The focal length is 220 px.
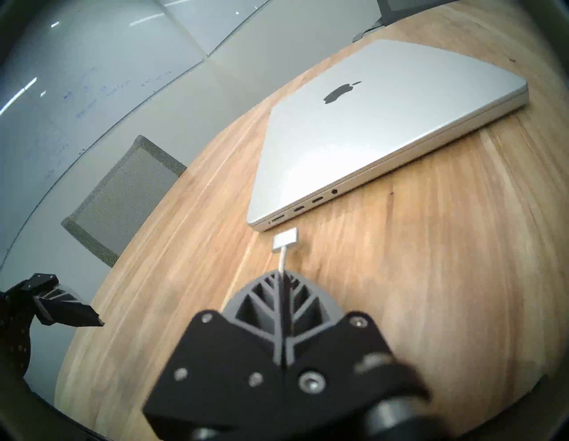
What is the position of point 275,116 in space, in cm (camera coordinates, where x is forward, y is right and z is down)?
(33.2, -1.0, -15.5)

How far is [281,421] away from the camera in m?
0.038

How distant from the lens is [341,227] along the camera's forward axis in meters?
0.132

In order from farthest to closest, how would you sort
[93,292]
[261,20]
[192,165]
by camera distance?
[261,20], [93,292], [192,165]

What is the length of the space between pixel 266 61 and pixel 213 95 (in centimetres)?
67.1

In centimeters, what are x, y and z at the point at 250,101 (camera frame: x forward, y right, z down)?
(247.7, -36.6, -134.2)

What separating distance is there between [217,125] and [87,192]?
137.7 cm

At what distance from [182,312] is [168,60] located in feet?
8.397

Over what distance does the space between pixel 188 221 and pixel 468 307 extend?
326mm

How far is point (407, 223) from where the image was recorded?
0.106 meters

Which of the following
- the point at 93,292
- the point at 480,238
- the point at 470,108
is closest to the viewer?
the point at 480,238

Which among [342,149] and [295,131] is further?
[295,131]

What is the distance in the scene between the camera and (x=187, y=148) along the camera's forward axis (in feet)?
6.348

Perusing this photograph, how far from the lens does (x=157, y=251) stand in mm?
326

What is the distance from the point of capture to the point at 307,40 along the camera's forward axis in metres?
1.822

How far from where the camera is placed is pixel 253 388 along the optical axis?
4.6cm

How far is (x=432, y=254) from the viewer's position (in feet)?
0.291

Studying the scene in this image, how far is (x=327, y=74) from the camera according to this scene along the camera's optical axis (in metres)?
0.321

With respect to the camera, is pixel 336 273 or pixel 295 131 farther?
pixel 295 131

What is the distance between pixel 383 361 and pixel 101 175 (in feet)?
6.265

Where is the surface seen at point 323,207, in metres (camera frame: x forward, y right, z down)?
(0.154, 0.030, -0.006)

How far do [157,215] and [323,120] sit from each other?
17.78 inches

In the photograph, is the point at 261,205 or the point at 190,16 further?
the point at 190,16
